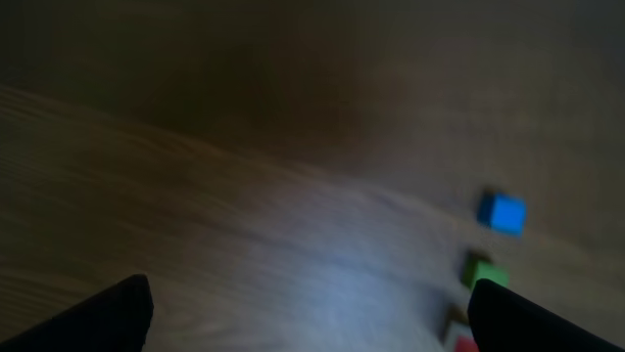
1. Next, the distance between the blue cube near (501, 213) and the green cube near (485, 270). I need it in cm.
5.5 cm
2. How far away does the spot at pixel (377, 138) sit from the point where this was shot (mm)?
317 mm
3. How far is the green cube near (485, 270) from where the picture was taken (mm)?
298 mm
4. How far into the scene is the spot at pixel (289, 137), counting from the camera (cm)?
31.7 cm
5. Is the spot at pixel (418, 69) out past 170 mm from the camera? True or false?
True
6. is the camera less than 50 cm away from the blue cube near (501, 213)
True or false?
True
